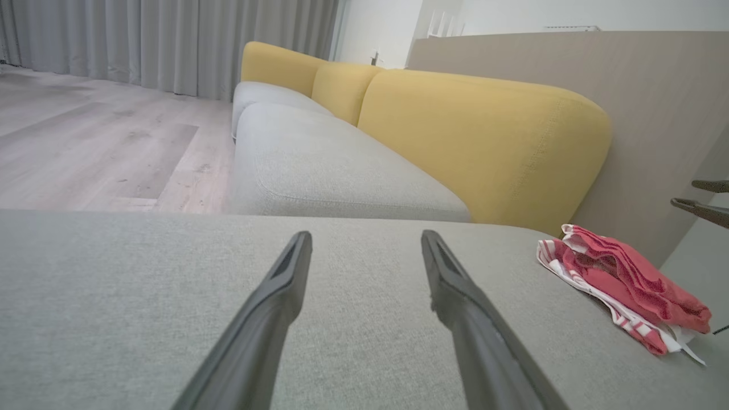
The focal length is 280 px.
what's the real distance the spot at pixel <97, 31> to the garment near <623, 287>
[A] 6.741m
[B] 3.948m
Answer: B
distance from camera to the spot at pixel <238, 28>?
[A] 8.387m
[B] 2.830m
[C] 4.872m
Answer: B
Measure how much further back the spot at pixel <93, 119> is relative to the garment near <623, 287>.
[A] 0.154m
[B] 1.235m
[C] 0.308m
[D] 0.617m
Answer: B
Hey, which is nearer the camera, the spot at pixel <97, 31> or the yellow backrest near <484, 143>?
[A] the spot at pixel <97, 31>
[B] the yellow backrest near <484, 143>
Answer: B
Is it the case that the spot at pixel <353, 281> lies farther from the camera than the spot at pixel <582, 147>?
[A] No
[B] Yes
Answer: A
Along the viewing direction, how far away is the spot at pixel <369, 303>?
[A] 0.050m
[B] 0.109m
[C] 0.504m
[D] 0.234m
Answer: D
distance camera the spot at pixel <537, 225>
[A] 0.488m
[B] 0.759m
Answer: B
